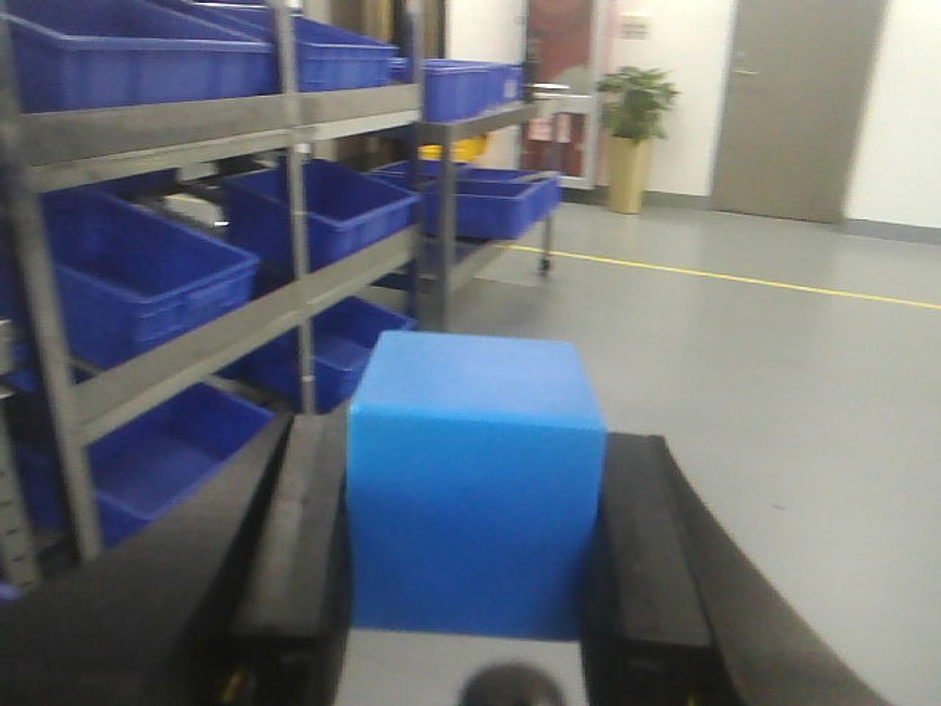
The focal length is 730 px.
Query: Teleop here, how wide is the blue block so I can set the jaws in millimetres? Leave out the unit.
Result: 33
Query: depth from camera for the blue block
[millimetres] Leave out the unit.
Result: 93
